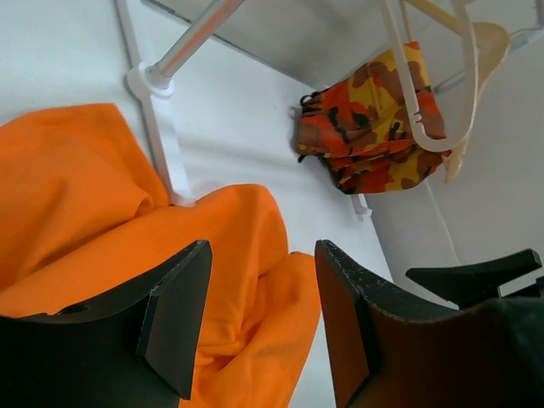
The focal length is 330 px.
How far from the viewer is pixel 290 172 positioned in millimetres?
653

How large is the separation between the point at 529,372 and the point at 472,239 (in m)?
0.826

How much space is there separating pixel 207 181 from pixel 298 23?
1.487 ft

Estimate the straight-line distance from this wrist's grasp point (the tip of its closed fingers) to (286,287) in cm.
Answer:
27.9

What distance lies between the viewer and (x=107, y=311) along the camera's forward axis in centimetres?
7.0

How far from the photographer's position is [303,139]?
680 mm

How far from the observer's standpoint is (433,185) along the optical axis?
0.791 m

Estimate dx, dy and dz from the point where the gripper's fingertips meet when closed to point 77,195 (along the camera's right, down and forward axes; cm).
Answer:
(-17.0, -2.9, 14.6)

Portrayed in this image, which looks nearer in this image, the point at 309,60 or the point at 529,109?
the point at 529,109

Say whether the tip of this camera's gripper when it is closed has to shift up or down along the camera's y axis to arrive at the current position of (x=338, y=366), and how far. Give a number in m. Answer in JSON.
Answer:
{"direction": "down", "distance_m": 0.032}

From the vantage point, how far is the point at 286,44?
0.763 metres

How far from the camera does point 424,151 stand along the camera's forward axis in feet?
2.125

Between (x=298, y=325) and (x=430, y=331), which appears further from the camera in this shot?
(x=298, y=325)

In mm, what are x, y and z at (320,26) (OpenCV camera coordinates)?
(103, -408, 740)

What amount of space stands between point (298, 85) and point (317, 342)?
1.965 feet

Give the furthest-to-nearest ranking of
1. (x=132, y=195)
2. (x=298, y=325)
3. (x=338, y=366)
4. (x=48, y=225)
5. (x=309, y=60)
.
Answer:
(x=309, y=60)
(x=298, y=325)
(x=132, y=195)
(x=48, y=225)
(x=338, y=366)

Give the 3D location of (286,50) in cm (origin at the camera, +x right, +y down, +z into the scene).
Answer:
(3.0, -37.4, 78.2)

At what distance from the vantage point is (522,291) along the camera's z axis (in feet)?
1.073

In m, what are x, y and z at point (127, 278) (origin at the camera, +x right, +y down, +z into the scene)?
(-0.135, 0.064, 0.304)

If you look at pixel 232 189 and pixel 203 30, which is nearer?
pixel 203 30

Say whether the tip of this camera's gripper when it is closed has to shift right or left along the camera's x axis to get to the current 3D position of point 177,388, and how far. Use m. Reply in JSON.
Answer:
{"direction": "left", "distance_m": 0.024}

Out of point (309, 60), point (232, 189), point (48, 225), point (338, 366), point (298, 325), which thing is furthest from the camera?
point (309, 60)

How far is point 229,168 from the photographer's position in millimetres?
531

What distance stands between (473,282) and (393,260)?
518 mm

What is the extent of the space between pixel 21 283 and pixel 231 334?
180 millimetres

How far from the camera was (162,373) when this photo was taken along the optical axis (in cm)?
8.8

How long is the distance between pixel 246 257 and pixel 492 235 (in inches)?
24.13
